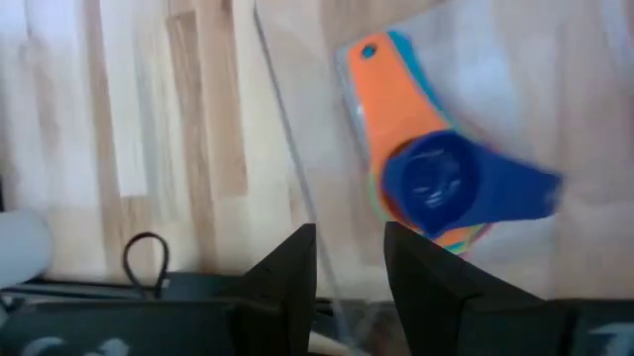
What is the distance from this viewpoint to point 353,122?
27.7 centimetres

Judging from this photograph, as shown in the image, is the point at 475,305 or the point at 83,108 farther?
the point at 83,108

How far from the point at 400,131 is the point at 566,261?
0.163 metres

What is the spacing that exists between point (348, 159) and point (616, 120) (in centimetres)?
19.0

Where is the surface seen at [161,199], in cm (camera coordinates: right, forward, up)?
(-17.6, 35.5, -2.0)

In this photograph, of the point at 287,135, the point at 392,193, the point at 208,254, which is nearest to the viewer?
the point at 392,193

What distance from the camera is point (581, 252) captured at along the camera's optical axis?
0.746 ft

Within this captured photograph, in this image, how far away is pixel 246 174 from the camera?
31.7cm

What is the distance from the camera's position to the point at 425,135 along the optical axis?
177 millimetres

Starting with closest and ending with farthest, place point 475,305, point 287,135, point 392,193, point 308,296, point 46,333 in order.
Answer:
point 46,333, point 475,305, point 308,296, point 392,193, point 287,135

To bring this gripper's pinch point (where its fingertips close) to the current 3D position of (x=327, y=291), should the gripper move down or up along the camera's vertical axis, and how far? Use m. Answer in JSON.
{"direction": "down", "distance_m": 0.083}

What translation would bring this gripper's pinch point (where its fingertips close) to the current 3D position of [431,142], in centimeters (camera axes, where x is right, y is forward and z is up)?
(5.1, 6.5, 4.0)

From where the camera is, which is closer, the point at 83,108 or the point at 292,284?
the point at 292,284

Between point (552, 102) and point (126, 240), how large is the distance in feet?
1.453

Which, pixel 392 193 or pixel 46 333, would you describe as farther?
pixel 392 193

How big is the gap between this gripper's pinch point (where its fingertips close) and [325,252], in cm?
19.1

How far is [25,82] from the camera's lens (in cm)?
41.8

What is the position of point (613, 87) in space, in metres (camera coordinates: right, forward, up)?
(0.199, 0.215, 0.064)

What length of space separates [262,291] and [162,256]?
1.144ft

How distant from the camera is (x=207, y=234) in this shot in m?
0.337

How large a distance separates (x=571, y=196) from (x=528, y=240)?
0.043 m

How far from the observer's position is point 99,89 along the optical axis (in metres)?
0.375

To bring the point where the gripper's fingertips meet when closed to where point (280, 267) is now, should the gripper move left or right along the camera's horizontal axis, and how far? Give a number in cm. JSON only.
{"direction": "left", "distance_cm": 1.9}

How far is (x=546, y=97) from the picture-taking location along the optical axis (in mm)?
228

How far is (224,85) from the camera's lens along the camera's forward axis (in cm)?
31.7

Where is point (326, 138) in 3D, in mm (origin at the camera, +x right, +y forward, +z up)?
(6, 286, 38)

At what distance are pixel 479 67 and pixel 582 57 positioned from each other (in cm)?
6.5
